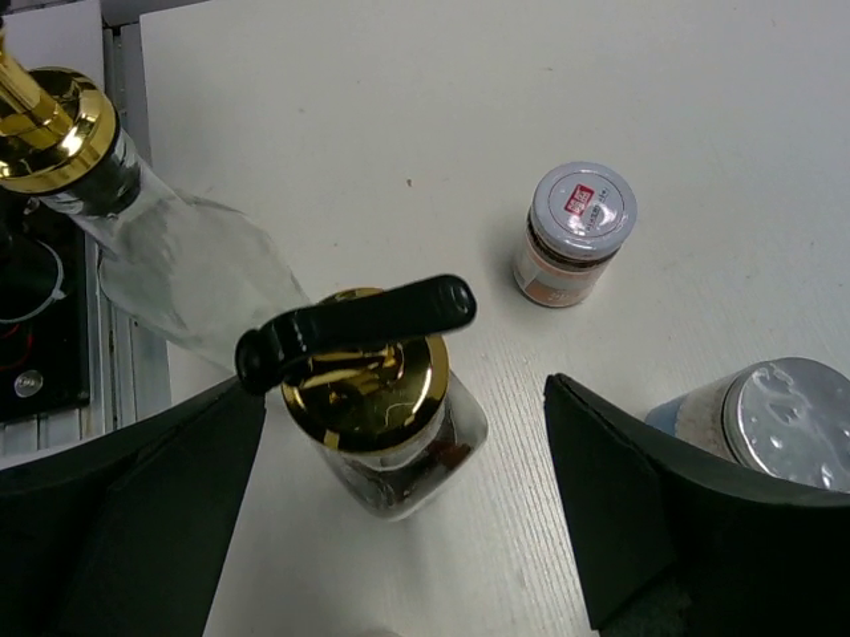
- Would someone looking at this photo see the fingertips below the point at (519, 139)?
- Yes.
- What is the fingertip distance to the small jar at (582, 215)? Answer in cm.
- 20.1 centimetres.
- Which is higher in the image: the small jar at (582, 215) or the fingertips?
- The small jar at (582, 215).
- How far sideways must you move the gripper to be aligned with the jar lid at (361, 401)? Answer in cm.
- 0.7 centimetres left.
